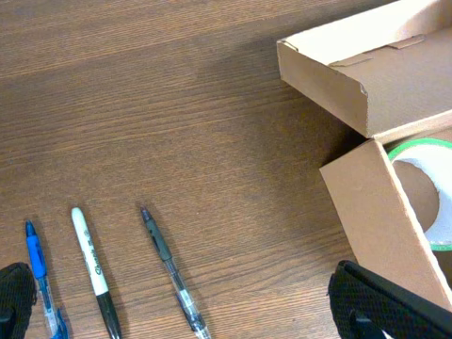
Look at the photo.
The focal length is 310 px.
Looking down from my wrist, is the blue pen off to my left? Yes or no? Yes.
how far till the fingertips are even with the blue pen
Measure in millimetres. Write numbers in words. One hundred twenty-one millimetres.
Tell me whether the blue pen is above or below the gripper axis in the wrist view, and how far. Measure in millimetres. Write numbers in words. Down: one hundred eighty-three millimetres.
